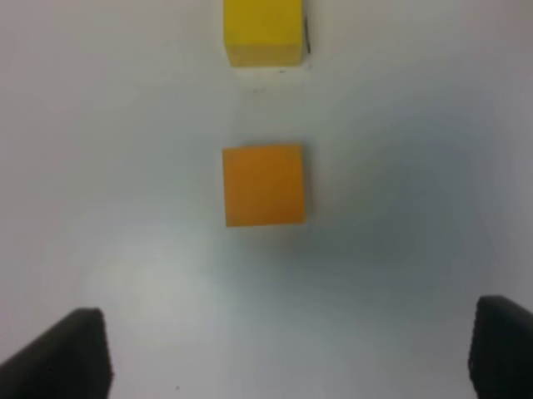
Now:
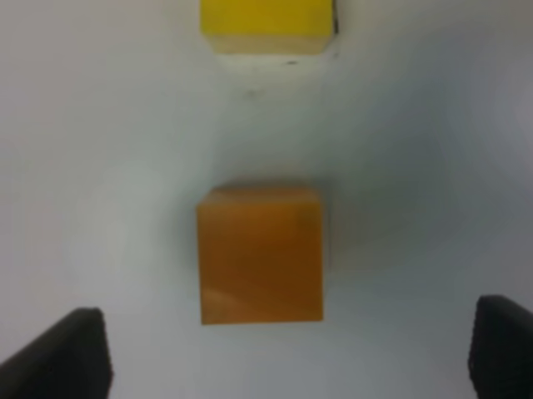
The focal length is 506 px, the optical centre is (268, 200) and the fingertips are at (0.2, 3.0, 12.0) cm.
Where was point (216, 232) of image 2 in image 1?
[235, 166]
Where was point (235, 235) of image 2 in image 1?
[247, 168]
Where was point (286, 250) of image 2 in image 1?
[280, 176]
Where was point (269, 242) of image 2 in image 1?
[269, 171]
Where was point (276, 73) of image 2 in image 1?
[271, 79]
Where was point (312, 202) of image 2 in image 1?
[297, 145]
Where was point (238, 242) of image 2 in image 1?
[250, 172]
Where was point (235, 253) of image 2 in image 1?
[247, 179]
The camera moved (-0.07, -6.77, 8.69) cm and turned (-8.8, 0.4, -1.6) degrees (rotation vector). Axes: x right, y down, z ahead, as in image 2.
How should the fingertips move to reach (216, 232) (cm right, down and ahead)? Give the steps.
Match in image 1: (235, 166)
Lens distortion: small
Without the rotation = (235, 166) rotated by (8.8, -0.4, 1.6) degrees = (233, 85)
Shift in y = 85 - 232 = -147 px
Pixels from centre = 85 - 200 = -115 px
Depth = (focal length × move down - pixels from centre × move ahead) / shift = (506 × (-6.77) - (-115) × 8.69) / (-147) = (-3425.62 - (-999.35)) / (-147) = -2426.27 / (-147) = 16.5 cm
Right of the camera = (x - centre x) × depth / focal length = (216 - 268) × 16.5 / 506 = -1.7 cm
Down from the camera = (y - centre y) × depth / focal length = (232 - 200) × 16.5 / 506 = 1.0 cm
From the fingertips = (right, down, depth) - fingertips = (-1.7, 1.0, 16.5) - (0.2, 3.0, 12.0) = (-1.9, -2.0, 4.5) cm
If I closed now, would that point be between the fingertips? no
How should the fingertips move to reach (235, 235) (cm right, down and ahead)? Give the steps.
Match in image 1: (247, 168)
Lens distortion: small
Without the rotation = (247, 168) rotated by (8.8, -0.4, 1.6) degrees = (245, 88)
Shift in y = 88 - 235 = -147 px
Pixels from centre = 88 - 200 = -112 px
Depth = (focal length × move down - pixels from centre × move ahead) / shift = (506 × (-6.77) - (-112) × 8.69) / (-147) = (-3425.62 - (-973.28)) / (-147) = -2452.34 / (-147) = 16.7 cm
Right of the camera = (x - centre x) × depth / focal length = (235 - 268) × 16.7 / 506 = -1.1 cm
Down from the camera = (y - centre y) × depth / focal length = (235 - 200) × 16.7 / 506 = 1.2 cm
From the fingertips = (right, down, depth) - fingertips = (-1.1, 1.2, 16.7) - (0.2, 3.0, 12.0) = (-1.3, -1.8, 4.7) cm
If I closed now, would that point be between the fingertips? no
